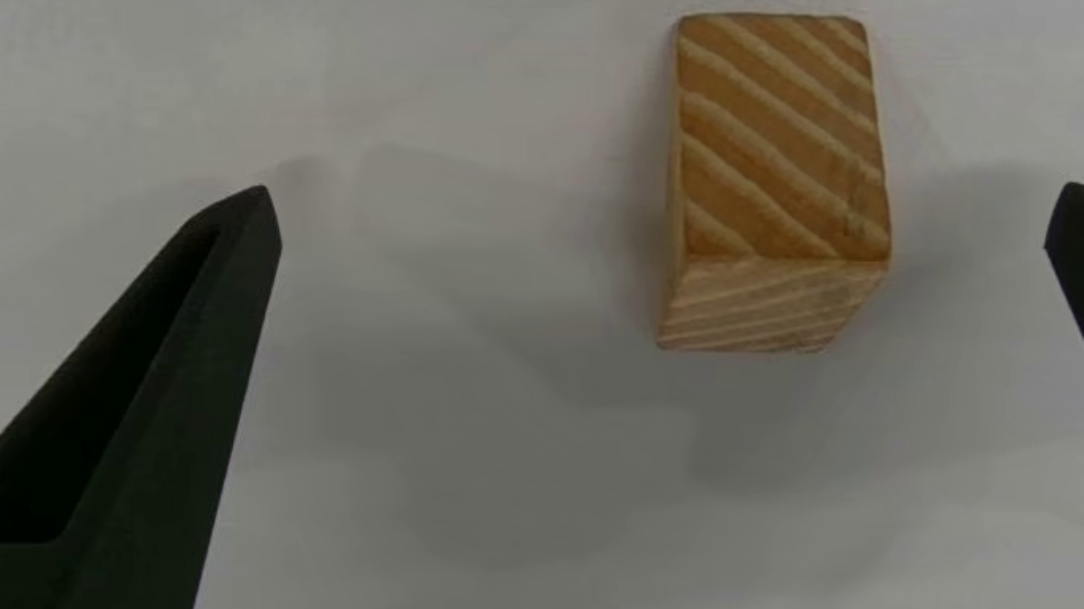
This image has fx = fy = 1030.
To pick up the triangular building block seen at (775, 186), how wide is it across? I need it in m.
0.026 metres
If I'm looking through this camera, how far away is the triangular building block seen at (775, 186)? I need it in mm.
121 millimetres
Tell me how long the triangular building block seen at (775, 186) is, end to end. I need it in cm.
4.6 centimetres
